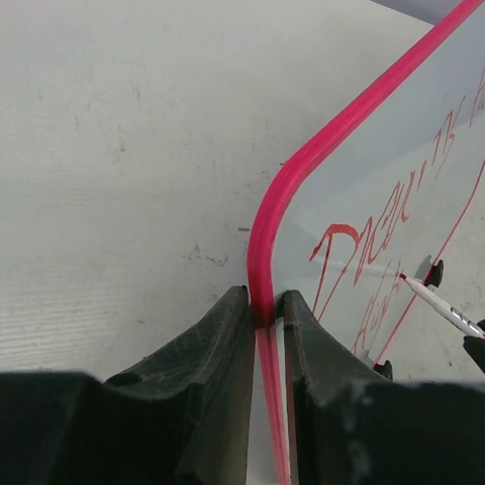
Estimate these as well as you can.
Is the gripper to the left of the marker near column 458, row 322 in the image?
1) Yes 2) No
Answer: 1)
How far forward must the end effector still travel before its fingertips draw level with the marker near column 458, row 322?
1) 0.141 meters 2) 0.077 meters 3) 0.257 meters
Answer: 2)
